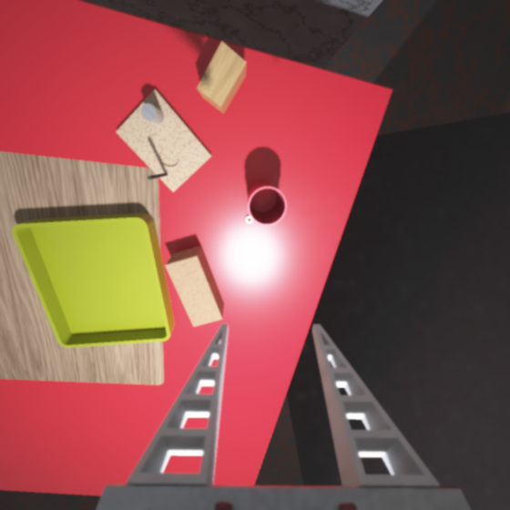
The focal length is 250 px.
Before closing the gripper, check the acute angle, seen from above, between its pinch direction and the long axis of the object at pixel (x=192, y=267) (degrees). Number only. 73
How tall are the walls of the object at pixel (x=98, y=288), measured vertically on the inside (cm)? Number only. 2.4
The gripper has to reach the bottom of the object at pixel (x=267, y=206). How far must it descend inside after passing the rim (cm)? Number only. 6.8
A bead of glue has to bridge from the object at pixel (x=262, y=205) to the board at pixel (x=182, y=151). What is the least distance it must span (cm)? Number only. 6.7
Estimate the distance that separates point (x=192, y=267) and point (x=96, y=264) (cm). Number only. 15.6
